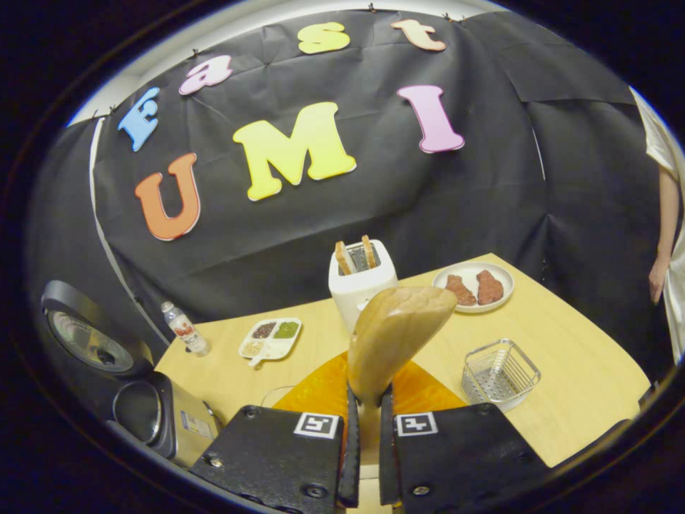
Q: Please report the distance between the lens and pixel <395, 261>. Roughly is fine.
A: Roughly 73 centimetres.
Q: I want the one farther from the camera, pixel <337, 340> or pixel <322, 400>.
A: Pixel <337, 340>, I'd say.
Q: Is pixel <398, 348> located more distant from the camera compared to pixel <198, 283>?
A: No
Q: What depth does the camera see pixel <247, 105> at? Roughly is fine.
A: It's roughly 55 centimetres from the lens.
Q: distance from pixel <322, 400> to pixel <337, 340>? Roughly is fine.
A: It's about 41 centimetres.
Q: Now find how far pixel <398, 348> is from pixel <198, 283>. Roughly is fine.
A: Best guess: 84 centimetres.
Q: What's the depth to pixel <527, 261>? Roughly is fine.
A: Pixel <527, 261> sits about 73 centimetres away.
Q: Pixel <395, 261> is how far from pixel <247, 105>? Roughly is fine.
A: My estimate is 80 centimetres.
